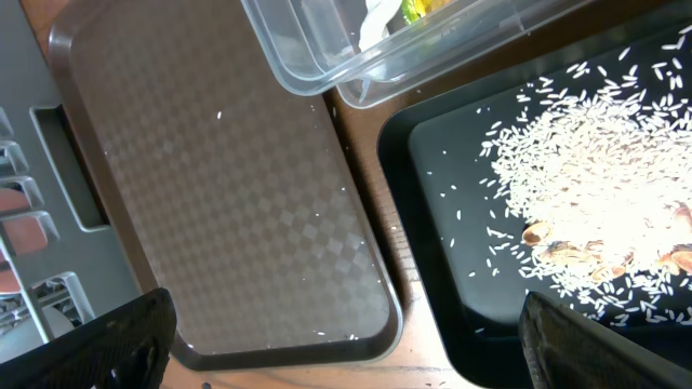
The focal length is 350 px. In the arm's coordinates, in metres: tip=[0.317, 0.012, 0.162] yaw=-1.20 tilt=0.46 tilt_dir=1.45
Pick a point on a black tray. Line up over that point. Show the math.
Black tray: at (434, 134)
Where the gripper would land: (440, 197)
Gap right in the picture ≈ -0.007 m
Gap up in the picture ≈ 0.043 m
Picture right, in the arm's axes = (cos(yaw), sin(yaw)) = (cos(-1.20), sin(-1.20)) = (0.362, -0.932)
Picture up, in the arm's axes = (-sin(yaw), cos(yaw)) = (0.932, 0.362)
Move = gap right · picture right + gap up · picture up = -0.007 · (0.362, -0.932) + 0.043 · (0.932, 0.362) = (0.038, 0.022) m
Target = tip + move = (0.317, 0.012) + (0.038, 0.022) = (0.355, 0.034) m
Distance to move = √(0.038² + 0.022²) = 0.044 m
Already lined up (within 0.02 m)? 0.044 ≥ 0.02, so no
